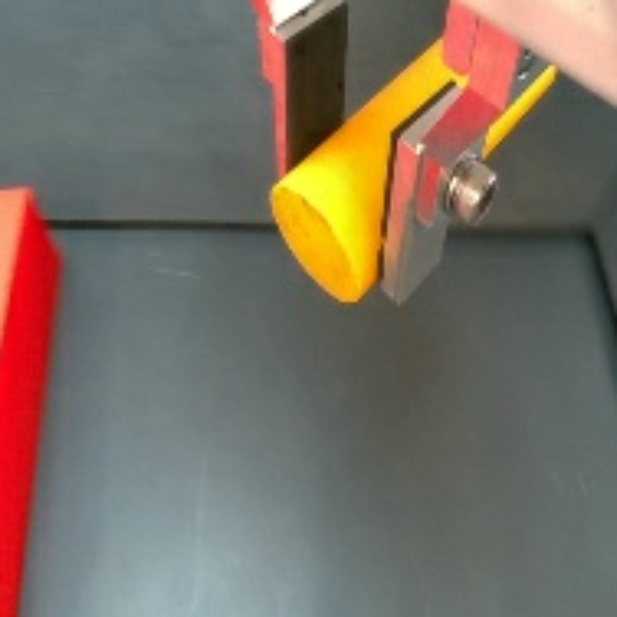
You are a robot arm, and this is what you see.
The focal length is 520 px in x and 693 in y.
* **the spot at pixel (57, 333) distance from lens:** 318 millimetres
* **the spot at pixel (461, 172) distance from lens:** 110 millimetres
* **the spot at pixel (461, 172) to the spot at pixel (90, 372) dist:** 260 millimetres
